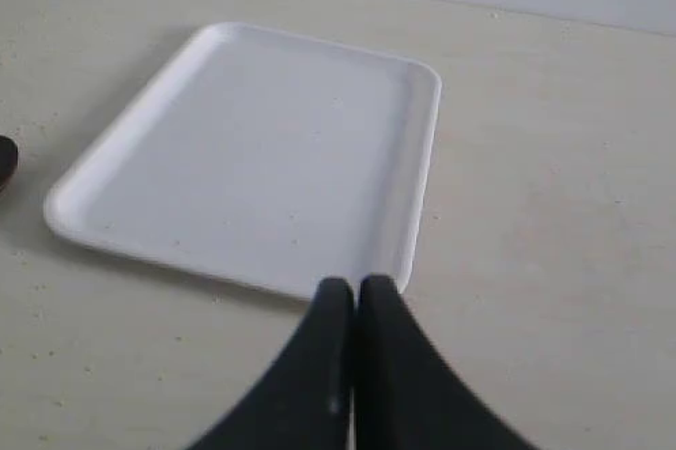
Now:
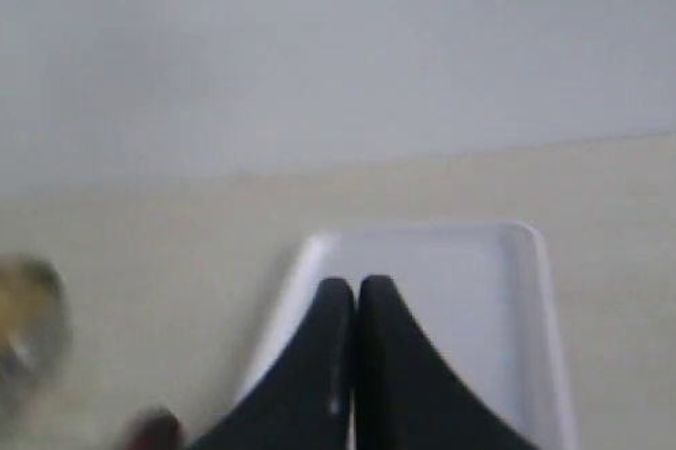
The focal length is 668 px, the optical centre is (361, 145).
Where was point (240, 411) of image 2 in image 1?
on the gripper
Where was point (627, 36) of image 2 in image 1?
out of view
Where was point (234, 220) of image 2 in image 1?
out of view
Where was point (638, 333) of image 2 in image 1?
[506, 189]
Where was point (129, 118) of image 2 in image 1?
out of view
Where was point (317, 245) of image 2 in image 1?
[216, 34]
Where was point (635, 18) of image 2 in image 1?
out of view
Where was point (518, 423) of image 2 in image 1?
[376, 240]
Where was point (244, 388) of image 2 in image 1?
[106, 147]
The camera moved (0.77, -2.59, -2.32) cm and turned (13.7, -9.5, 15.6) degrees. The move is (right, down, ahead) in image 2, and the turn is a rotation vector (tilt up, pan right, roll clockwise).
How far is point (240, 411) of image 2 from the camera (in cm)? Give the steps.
Match in image 1: it moves with the camera, so can't triangulate
Depth ≈ 7.5 cm
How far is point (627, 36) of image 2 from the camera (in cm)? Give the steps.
Match in image 1: out of view, so can't triangulate
Depth ≈ 62.7 cm
